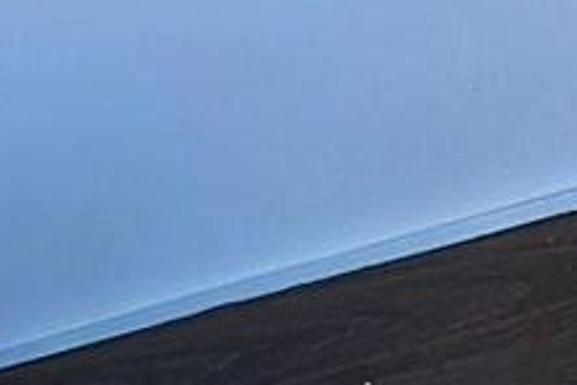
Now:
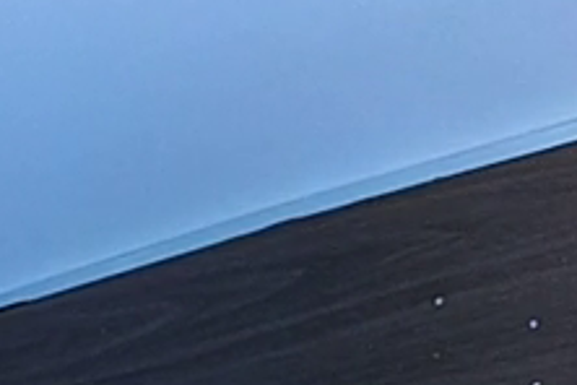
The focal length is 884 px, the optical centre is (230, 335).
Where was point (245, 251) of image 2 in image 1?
[185, 333]
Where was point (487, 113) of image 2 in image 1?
[414, 204]
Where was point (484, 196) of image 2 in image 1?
[410, 284]
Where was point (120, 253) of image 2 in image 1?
[65, 331]
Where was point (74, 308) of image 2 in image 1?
[20, 384]
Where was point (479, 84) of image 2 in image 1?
[407, 178]
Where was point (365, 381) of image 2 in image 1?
out of view
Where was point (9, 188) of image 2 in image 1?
out of view
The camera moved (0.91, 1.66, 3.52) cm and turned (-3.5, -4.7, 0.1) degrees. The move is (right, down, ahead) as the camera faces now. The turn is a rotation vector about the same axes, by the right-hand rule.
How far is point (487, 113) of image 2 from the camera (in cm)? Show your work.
Match in image 1: (414, 204)
Lens distortion: too large to triangulate
Estimated depth ≈ 52.0 cm
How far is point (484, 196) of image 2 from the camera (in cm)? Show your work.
Match in image 1: (410, 284)
Lens distortion: too large to triangulate
Estimated depth ≈ 50.0 cm
